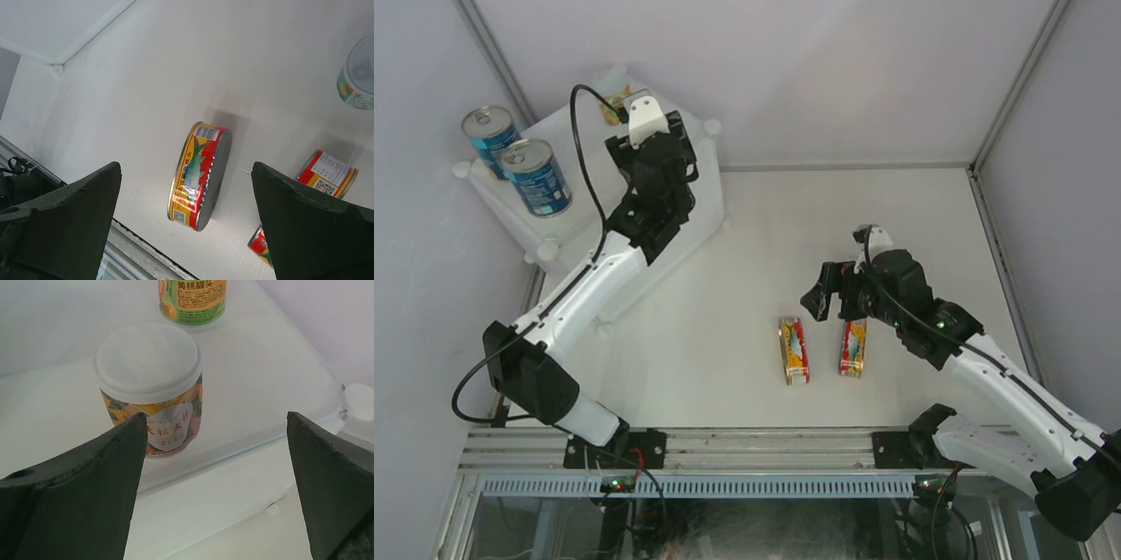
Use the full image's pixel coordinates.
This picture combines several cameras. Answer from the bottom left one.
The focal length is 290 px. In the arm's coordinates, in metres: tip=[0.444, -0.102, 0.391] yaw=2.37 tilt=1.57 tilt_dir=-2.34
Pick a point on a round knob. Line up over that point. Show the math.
Round knob: pixel (365, 401)
Spot straight below the gripper: (202, 482)
Gap right in the image: about 0.139 m
Gap up in the image: about 0.067 m
Image right, in the arm's axes = (cos(yaw), sin(yaw)) = (cos(2.37), sin(2.37)) = (-0.717, 0.697)
Image up, in the arm's axes = (-sin(yaw), cos(yaw)) = (-0.697, -0.717)
Move = gap right * image right + gap up * image up = 0.139 * (-0.717, 0.697) + 0.067 * (-0.697, -0.717) = (-0.146, 0.049) m
Goal = tip + move = (0.444, -0.102) + (-0.146, 0.049) = (0.298, -0.053) m
Length of the move = sqrt((-0.146)^2 + 0.049^2) = 0.154 m
Lined up already (within 0.02 m)? 0.154 >= 0.02, so no
